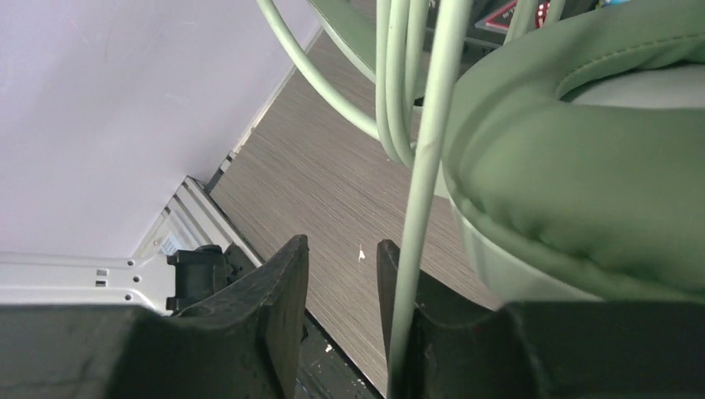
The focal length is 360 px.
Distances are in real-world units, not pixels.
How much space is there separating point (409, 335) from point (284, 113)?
0.575 metres

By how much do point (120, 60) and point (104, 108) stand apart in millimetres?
78

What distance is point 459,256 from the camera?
0.387 m

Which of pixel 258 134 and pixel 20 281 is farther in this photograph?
pixel 258 134

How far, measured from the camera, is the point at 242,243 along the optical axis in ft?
1.832

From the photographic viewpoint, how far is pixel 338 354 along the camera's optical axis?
1.387ft

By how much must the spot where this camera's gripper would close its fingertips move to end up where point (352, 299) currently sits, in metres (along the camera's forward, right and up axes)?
(0.286, 0.009, -0.098)

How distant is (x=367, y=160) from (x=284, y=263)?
38.7 centimetres

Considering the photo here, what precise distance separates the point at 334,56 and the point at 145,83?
301mm

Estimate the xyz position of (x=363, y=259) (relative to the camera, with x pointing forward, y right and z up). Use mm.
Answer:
(444, 19, -69)

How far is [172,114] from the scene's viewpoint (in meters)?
0.612

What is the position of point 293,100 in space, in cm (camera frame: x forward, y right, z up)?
(60.2, -9.1, 17.4)

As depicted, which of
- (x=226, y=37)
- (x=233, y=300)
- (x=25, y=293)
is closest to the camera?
(x=233, y=300)

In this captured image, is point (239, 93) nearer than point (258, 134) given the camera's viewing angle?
No

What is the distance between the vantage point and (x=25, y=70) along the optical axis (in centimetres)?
46.2

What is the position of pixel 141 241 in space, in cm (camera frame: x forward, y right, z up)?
(69.4, -40.1, -7.3)

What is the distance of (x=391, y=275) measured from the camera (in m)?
0.105

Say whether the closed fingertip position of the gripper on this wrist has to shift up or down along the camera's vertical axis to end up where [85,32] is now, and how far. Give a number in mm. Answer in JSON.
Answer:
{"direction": "up", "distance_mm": 250}

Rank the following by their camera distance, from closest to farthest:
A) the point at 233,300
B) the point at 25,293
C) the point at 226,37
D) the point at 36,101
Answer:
the point at 233,300
the point at 25,293
the point at 36,101
the point at 226,37

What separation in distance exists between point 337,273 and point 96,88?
17.49 inches

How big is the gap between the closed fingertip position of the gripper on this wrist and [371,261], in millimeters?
296

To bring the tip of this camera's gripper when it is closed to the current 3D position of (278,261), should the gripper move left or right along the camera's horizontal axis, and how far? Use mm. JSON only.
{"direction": "left", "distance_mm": 19}

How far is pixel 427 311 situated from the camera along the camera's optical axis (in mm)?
75

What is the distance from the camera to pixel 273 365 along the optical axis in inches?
3.08

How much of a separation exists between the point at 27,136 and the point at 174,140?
0.198 metres

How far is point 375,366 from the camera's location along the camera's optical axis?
15.60 inches

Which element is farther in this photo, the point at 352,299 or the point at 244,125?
the point at 244,125
